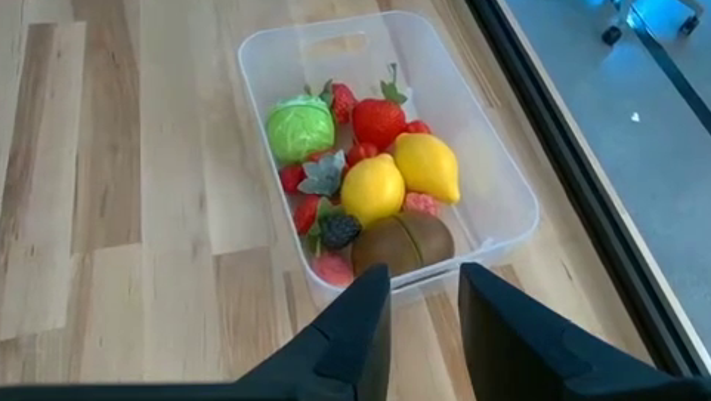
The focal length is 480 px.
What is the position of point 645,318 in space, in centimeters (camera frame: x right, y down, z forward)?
(19.8, 8.1, 31.4)

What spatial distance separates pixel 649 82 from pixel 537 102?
162.2 cm

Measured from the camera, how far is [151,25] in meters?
0.435

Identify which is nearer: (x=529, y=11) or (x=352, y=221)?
(x=352, y=221)

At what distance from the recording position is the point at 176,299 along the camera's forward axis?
31.0 centimetres

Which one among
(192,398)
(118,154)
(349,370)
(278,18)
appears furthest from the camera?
(278,18)

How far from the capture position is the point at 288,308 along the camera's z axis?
31.2 cm

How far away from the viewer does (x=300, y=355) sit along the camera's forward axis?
65mm

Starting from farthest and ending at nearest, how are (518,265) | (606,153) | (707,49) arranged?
(707,49) > (606,153) > (518,265)

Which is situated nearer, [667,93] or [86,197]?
[86,197]

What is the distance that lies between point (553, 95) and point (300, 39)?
0.729ft

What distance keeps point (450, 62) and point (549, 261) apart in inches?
6.38

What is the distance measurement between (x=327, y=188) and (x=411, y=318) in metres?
0.104

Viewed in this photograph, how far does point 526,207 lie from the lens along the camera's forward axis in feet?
0.974

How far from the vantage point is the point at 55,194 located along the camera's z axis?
34.2 cm

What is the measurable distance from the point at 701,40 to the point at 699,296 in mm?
1163

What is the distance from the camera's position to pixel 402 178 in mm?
334

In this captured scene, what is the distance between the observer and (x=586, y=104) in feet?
5.254

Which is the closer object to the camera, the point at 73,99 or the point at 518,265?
the point at 518,265

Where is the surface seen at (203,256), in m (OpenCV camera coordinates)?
(-0.101, 0.038, 0.326)

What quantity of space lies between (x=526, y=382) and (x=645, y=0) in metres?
2.388

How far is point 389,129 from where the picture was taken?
35.3 centimetres

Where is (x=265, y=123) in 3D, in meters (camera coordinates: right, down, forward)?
(-0.071, -0.061, 0.386)
